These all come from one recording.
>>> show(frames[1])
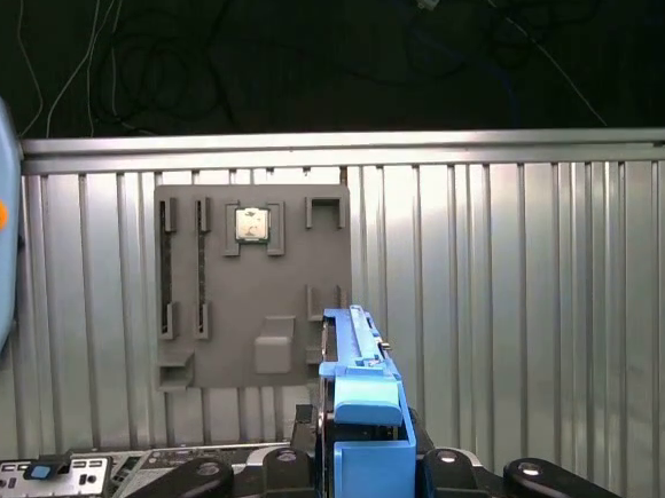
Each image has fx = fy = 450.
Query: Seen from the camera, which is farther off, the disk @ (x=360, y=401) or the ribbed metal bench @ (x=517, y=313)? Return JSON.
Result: {"value": "ribbed metal bench"}
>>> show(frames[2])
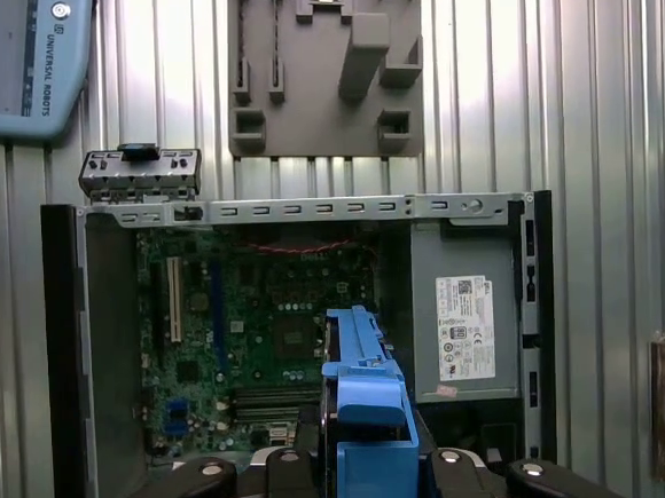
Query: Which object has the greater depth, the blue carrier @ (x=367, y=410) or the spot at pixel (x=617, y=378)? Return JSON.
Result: {"value": "spot at pixel (x=617, y=378)"}
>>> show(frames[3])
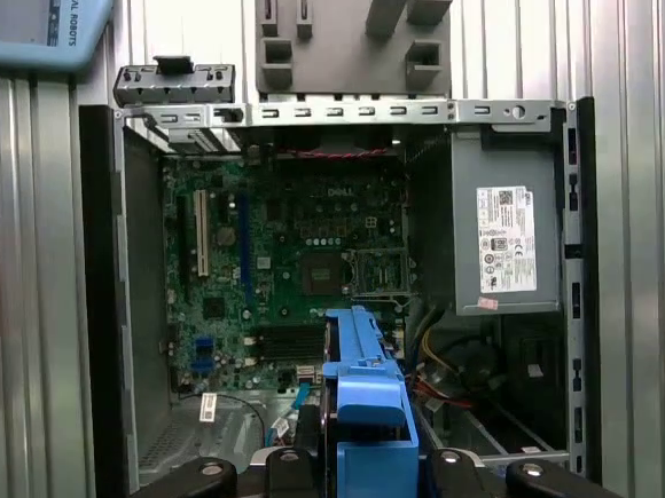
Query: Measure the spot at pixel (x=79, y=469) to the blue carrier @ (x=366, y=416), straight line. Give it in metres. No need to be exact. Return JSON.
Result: {"value_m": 0.50}
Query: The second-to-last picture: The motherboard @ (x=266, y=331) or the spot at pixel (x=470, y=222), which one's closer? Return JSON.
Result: {"value": "spot at pixel (x=470, y=222)"}
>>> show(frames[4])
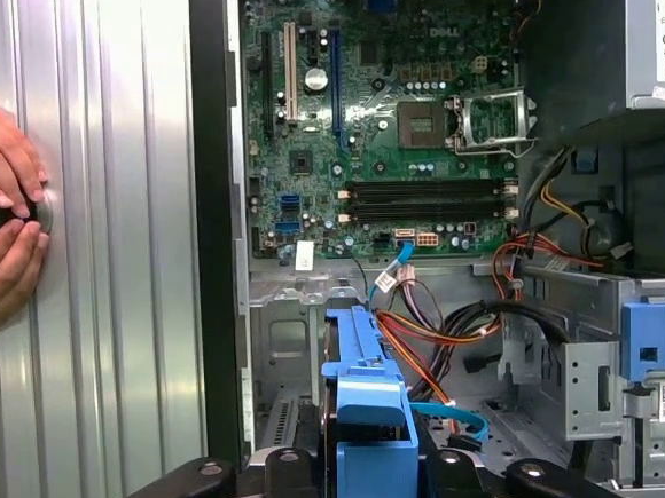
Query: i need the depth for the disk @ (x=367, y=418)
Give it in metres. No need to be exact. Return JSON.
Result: {"value_m": 0.12}
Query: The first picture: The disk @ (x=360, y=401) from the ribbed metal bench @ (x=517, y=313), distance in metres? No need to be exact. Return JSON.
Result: {"value_m": 0.45}
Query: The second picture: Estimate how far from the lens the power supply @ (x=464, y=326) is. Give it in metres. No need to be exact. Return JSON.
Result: {"value_m": 0.34}
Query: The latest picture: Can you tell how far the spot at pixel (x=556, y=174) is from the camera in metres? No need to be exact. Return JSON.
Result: {"value_m": 0.40}
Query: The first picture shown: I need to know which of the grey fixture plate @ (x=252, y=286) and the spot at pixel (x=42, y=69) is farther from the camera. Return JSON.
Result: {"value": "spot at pixel (x=42, y=69)"}
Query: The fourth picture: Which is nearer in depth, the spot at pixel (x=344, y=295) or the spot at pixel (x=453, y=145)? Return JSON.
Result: {"value": "spot at pixel (x=344, y=295)"}
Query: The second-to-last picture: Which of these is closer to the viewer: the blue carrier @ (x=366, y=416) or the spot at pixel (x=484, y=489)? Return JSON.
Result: {"value": "spot at pixel (x=484, y=489)"}
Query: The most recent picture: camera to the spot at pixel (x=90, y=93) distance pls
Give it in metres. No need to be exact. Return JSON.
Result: {"value_m": 0.43}
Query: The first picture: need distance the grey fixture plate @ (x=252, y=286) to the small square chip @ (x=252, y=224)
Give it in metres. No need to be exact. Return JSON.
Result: {"value_m": 0.07}
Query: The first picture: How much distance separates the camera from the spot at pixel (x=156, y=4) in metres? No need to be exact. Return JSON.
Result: {"value_m": 1.30}
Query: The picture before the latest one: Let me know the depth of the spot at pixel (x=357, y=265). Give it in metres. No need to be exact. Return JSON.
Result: {"value_m": 0.47}
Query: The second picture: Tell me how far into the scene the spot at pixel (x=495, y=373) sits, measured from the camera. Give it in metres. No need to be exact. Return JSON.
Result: {"value_m": 0.34}
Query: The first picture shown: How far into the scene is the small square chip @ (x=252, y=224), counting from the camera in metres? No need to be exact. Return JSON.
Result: {"value_m": 0.47}
